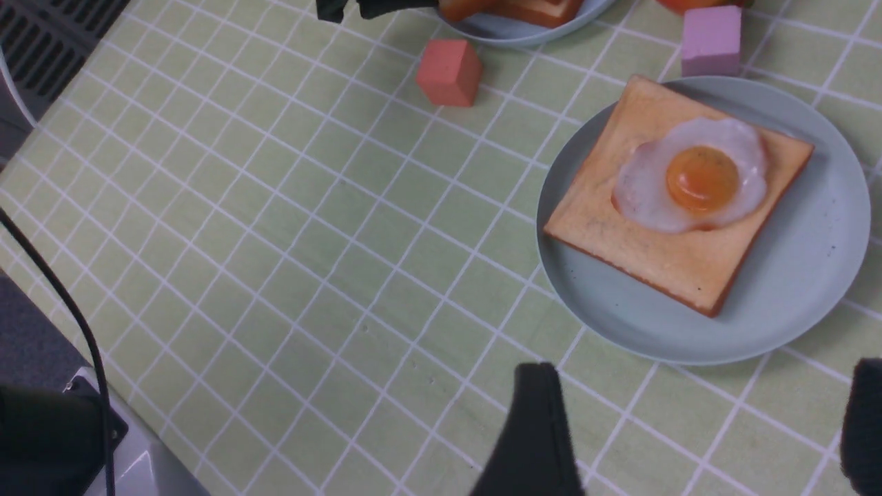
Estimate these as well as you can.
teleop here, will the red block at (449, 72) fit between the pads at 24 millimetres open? no
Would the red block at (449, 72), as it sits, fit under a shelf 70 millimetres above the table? yes
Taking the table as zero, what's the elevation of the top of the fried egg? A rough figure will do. 42 millimetres
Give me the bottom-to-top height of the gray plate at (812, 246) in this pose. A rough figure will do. 18 millimetres
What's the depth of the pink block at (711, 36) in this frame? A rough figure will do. 392 millimetres
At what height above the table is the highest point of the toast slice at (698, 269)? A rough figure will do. 36 millimetres
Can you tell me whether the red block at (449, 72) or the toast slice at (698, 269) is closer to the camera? the toast slice
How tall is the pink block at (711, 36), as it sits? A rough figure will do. 36 millimetres
